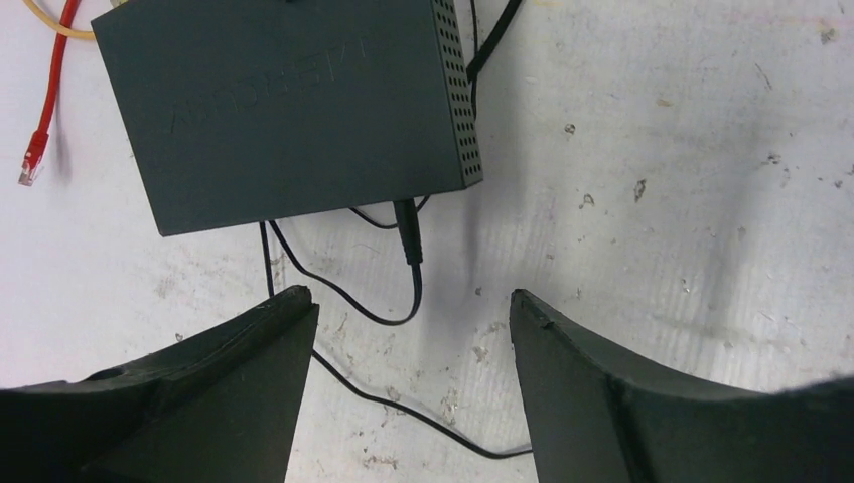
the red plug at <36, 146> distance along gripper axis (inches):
7.0
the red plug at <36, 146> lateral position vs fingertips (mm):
left: 287
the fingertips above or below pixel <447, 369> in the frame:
above
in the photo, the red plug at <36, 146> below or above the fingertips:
above
